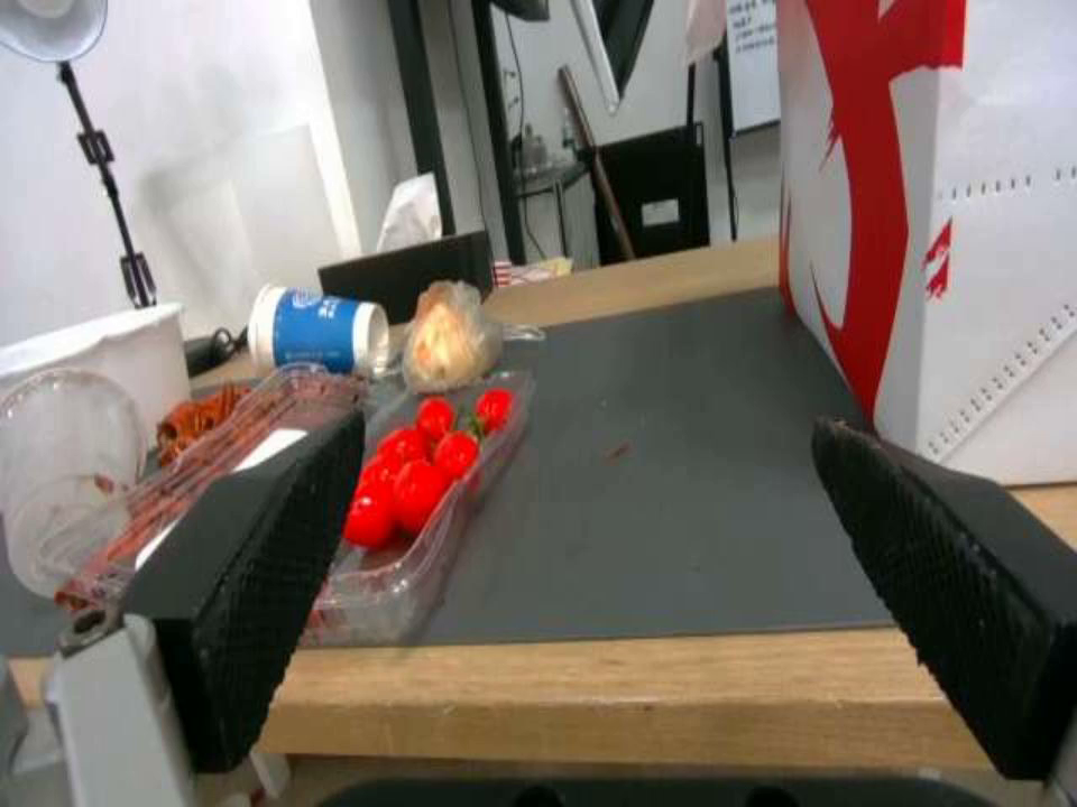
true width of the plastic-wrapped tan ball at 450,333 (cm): 8.9
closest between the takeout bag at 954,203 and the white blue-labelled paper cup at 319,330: takeout bag
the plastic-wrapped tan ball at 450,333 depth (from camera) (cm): 48.3
